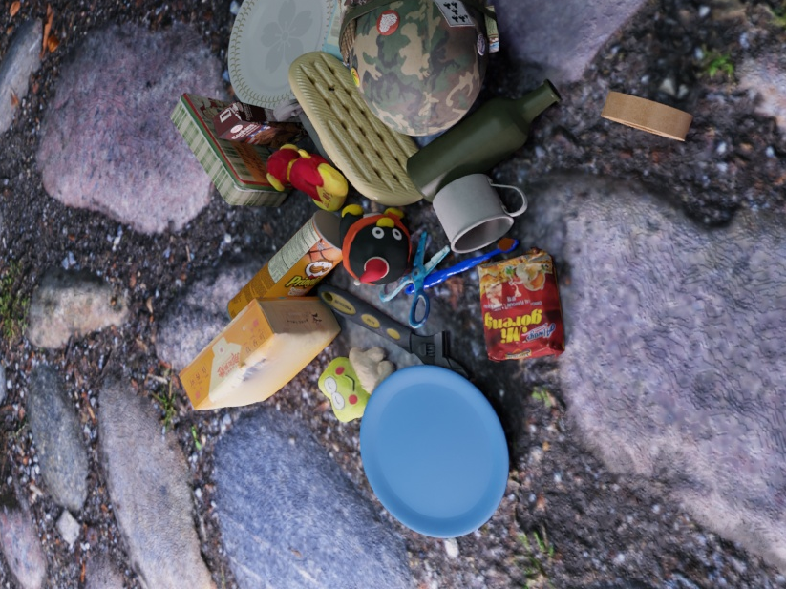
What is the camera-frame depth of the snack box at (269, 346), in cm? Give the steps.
Edges: (196, 410), (317, 297)
Physical size parallel to the image plane: about 23.7 cm
Apparent size = sqrt((317 - 196)^2 + (410 - 297)^2) = 166 px
Focal length: about 880 px
Distance = focal length * physical size / apparent size = 880 * 23.7 / 166 = 125.6 cm
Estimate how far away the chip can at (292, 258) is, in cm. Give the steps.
Edges: (232, 318), (336, 214)
Physical size parallel to the image plane: about 21.5 cm
Apparent size = sqrt((336 - 232)^2 + (318 - 214)^2) = 147 px
Distance = focal length * physical size / apparent size = 880 * 21.5 / 147 = 128.7 cm
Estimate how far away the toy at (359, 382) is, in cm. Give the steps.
Edges: (383, 348), (334, 415)
Physical size parallel to the image plane: about 11.5 cm
Apparent size = sqrt((383 - 334)^2 + (415 - 348)^2) = 83 px
Distance = focal length * physical size / apparent size = 880 * 11.5 / 83 = 121.9 cm
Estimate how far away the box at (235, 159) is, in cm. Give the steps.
Edges: (194, 94), (269, 206)
Physical size parallel to the image plane: about 20.4 cm
Apparent size = sqrt((269 - 194)^2 + (206 - 94)^2) = 135 px
Distance = focal length * physical size / apparent size = 880 * 20.4 / 135 = 133.0 cm
